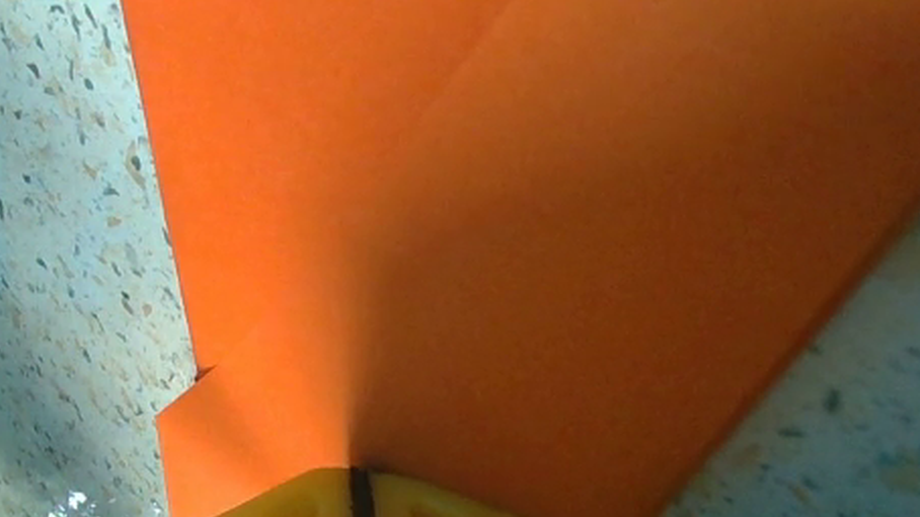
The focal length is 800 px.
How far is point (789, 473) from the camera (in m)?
0.058
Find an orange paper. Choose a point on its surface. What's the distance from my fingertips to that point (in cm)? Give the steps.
Where the fingertips would meet: at (373, 511), depth ~ 9.3 cm
Orange paper: at (748, 57), depth ~ 5.0 cm
Ahead = object depth - fingertip depth = 5.0 - 9.3 = -4.3 cm
Right of the fingertips ~ 2.3 cm
Down from the fingertips ~ -4.5 cm
Distance = sqrt(ahead**2 + right**2 + down**2) = sqrt((-4.3)**2 + 2.3**2 + (-4.5)**2) = 6.6 cm
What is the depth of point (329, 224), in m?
0.080
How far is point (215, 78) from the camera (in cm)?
8.4
